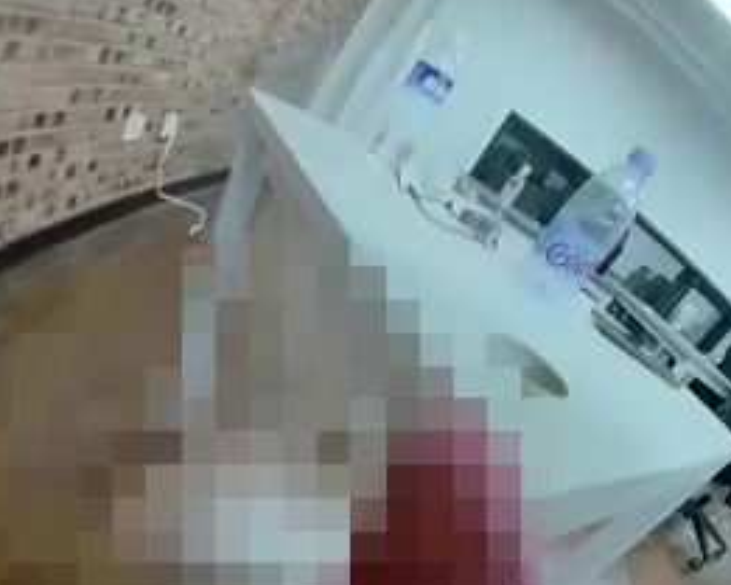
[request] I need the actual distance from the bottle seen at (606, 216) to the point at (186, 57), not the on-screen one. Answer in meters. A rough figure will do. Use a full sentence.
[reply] Between the bottle seen at (606, 216) and the point at (186, 57), the distance is 1.8 meters.
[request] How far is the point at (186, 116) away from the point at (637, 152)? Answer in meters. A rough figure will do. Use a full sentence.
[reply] The point at (186, 116) and the point at (637, 152) are 1.9 meters apart.
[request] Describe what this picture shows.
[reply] A tilted, partly pixelated view shows a white table with plastic bottles and other items on it, near a brick-patterned wall.
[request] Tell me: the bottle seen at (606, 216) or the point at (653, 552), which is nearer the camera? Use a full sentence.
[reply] Of the bottle seen at (606, 216) and the point at (653, 552), the camera is closer to the bottle seen at (606, 216).
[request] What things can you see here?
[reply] There are clear plastic bottles, a white table, a white cable plugged into a wall outlet, and some dark-framed panels.
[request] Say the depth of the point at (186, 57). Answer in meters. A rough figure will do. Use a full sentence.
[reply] Looking through the camera, the point at (186, 57) is about 1.6 meters away.
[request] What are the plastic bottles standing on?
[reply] A white table
